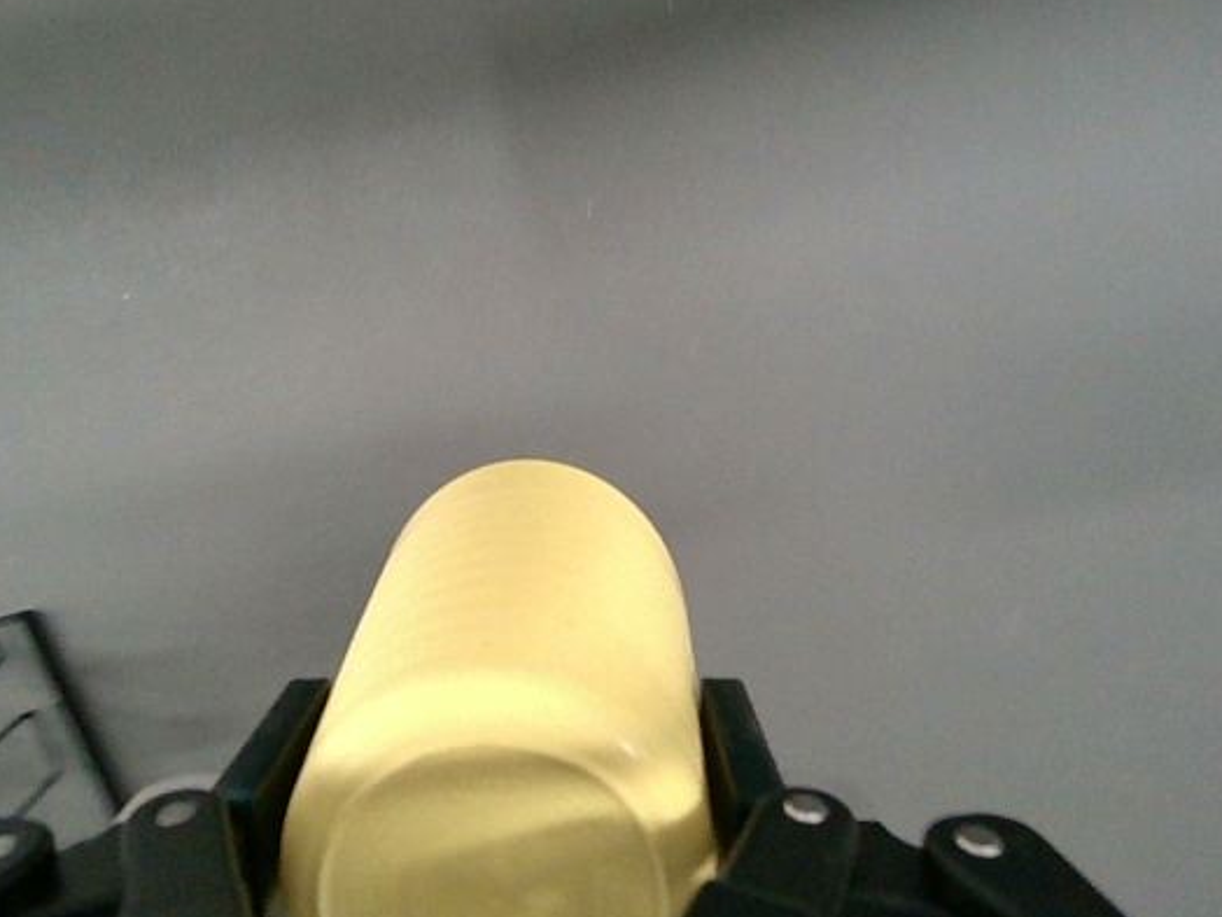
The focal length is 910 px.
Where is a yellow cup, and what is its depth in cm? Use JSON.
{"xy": [495, 813], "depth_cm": 11.6}
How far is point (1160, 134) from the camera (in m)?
0.403
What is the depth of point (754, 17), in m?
0.405
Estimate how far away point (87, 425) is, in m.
0.479
